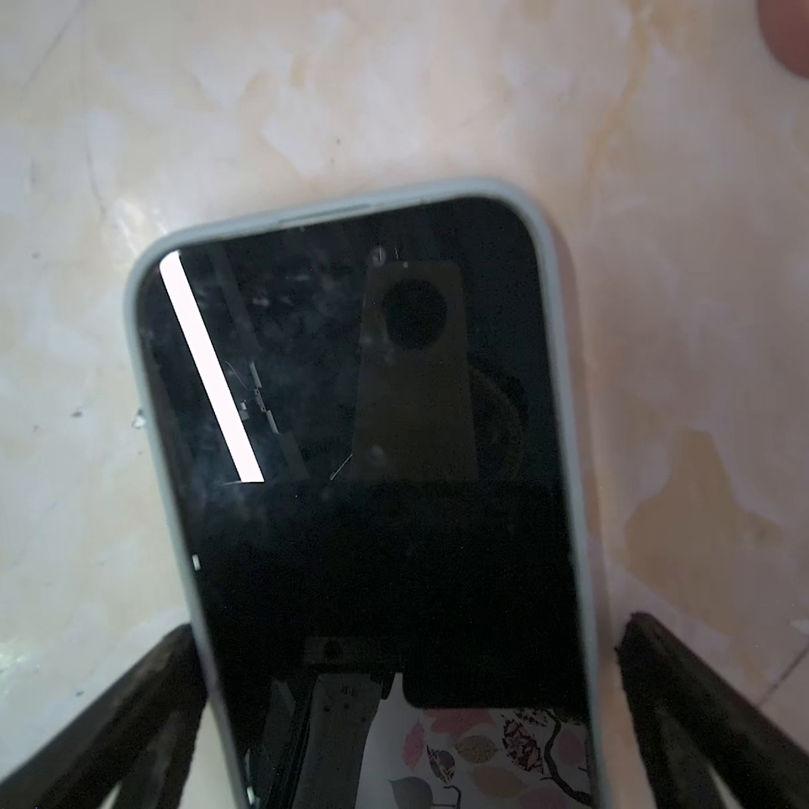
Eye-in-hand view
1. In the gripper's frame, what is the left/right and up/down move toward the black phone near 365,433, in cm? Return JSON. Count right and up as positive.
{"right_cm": -0.7, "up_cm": 4.4}
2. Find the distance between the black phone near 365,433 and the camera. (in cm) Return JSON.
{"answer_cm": 8.1}
